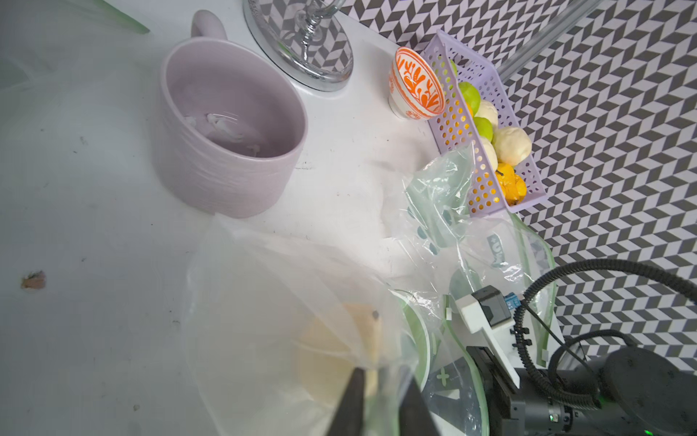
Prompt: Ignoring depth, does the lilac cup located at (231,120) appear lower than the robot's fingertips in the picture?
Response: no

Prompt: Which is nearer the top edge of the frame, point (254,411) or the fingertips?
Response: the fingertips

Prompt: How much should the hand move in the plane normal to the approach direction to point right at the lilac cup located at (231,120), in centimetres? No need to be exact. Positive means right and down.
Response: [-13, -7]

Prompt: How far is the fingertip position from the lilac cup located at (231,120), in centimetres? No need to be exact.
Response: 23

